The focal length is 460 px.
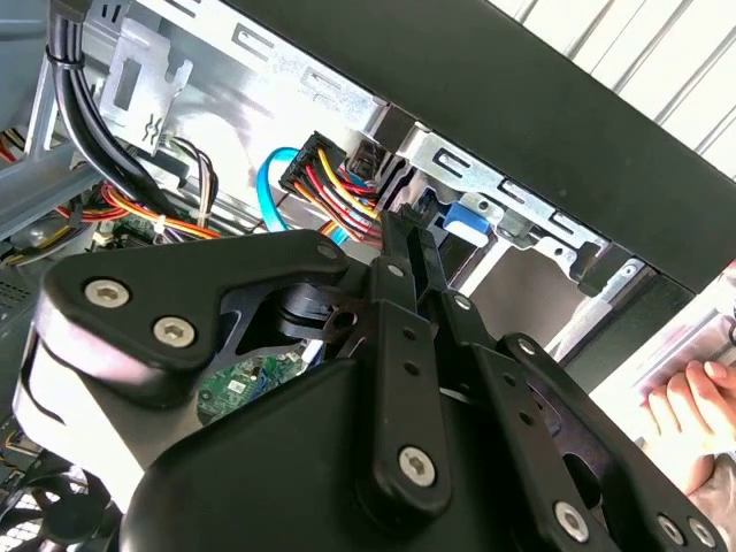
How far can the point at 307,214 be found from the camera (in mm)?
333

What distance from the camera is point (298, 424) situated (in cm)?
7.0

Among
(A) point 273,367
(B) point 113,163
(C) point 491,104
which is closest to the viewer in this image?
(C) point 491,104

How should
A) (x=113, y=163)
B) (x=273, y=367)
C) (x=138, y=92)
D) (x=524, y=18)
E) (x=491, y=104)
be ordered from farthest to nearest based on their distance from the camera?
(x=273, y=367) → (x=524, y=18) → (x=138, y=92) → (x=113, y=163) → (x=491, y=104)

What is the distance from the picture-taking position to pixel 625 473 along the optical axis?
0.286 feet

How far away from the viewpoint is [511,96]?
13.1cm

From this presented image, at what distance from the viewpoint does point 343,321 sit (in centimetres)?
11.1

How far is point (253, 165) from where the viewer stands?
31.7 cm

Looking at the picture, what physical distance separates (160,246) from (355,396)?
0.046 m

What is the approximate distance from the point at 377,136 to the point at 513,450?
0.331 feet

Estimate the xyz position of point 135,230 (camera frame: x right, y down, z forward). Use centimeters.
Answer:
(-16.5, -3.1, 32.3)

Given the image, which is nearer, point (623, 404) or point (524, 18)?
point (524, 18)

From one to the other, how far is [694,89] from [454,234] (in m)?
0.248

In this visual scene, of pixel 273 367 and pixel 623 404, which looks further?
pixel 623 404

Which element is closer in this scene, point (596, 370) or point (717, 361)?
point (596, 370)

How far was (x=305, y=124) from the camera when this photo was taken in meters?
0.303

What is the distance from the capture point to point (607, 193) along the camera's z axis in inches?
5.69

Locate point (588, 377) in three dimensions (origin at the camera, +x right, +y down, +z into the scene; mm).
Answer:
(89, 42, 181)

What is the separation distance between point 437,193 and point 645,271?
8.0 centimetres

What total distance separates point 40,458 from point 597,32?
500 millimetres

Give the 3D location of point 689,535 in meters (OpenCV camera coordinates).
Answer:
(0.056, 0.046, 0.078)

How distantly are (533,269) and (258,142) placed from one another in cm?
19.6

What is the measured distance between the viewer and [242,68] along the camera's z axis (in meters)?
0.286
